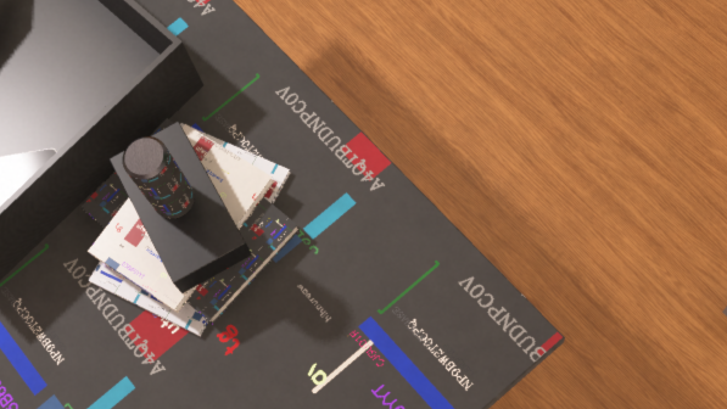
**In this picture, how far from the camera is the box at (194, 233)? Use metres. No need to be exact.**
1.3

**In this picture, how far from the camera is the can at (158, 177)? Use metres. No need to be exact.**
1.2

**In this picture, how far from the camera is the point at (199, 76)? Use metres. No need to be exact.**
1.5

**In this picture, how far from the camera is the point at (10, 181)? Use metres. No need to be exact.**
1.5

